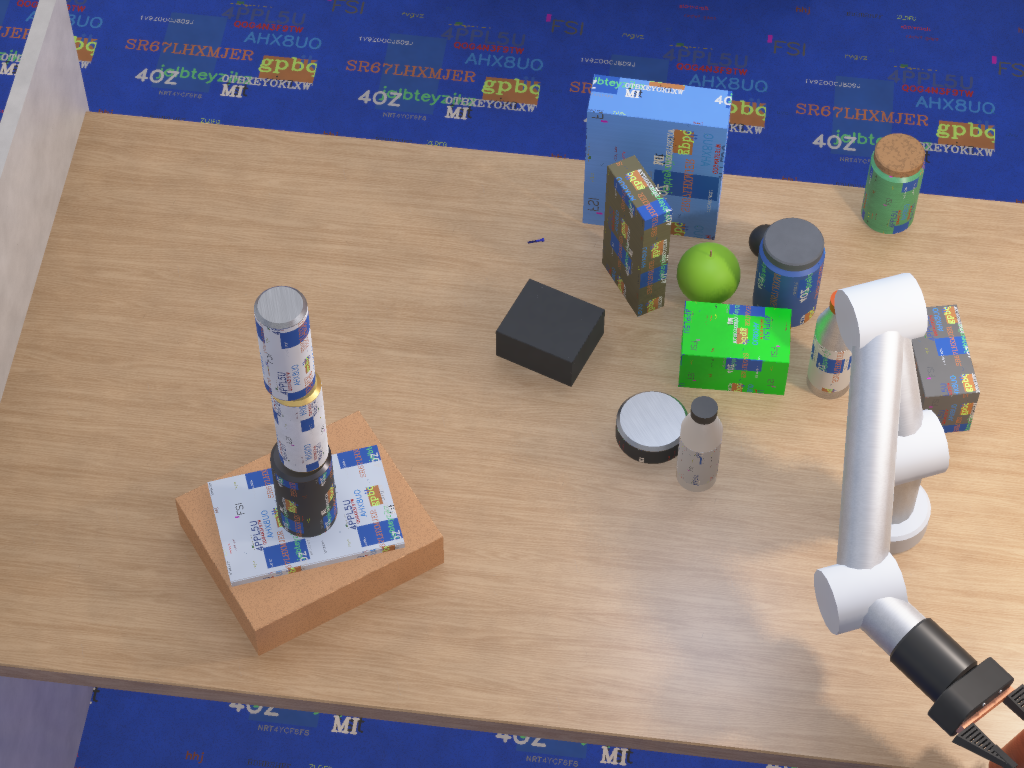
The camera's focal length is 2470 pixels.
which of the box @ (946, 370) and the can @ (285, 342) does the camera see from farther away
Reply in plain English.
Of the box @ (946, 370) and the can @ (285, 342), the more distant from the viewpoint is the box.
How far off is the bottle @ (699, 446) from whoever took this picture? Measure in centimeters. Round it. Reply in plain English.
The distance between the camera and the bottle @ (699, 446) comes out to 277 centimeters.
how far is pixel (876, 423) from the box @ (946, 370) in real life
Measure in centimeters. Round it. Reply in plain English.
The distance of the box @ (946, 370) from pixel (876, 423) is about 26 centimeters.
Depth reading at pixel (876, 423)? Measure in centimeters. Round it. Reply in plain English.
Looking through the camera, pixel (876, 423) is about 263 centimeters away.
Find the distance between pixel (461, 283) and the camera. Measure in centimeters. Round it. Reply in plain English.
From the viewpoint of this photo, pixel (461, 283) is 302 centimeters away.
